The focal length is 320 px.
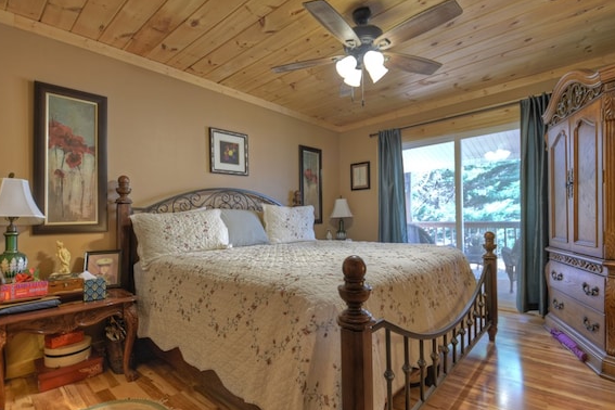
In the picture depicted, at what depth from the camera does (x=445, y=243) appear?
4.04m

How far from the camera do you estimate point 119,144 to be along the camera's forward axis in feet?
8.45

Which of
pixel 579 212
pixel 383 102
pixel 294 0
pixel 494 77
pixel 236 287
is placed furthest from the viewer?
pixel 383 102

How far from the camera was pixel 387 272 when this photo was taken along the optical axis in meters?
1.64

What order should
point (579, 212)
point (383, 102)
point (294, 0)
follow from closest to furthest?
point (294, 0) < point (579, 212) < point (383, 102)

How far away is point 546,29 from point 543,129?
3.42ft

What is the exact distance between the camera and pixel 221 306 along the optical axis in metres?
1.64

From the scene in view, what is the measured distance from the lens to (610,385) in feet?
6.48

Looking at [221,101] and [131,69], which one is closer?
[131,69]

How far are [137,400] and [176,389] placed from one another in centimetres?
22

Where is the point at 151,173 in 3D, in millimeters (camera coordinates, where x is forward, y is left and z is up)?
(2772, 1383, 281)

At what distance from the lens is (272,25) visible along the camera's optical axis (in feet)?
7.57

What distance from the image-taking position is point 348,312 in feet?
3.57

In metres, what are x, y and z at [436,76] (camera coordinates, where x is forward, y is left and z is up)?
(3.23, -1.29, 1.28)

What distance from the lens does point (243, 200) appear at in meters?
3.50

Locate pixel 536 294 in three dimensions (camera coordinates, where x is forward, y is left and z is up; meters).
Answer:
(3.25, -2.30, -0.90)

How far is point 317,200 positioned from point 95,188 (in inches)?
108

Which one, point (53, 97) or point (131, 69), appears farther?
point (131, 69)

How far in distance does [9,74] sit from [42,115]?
0.30m

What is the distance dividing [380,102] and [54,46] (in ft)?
10.4

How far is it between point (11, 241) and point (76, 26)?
1.56 meters

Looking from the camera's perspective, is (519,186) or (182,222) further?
(519,186)

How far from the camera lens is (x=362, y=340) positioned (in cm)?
107
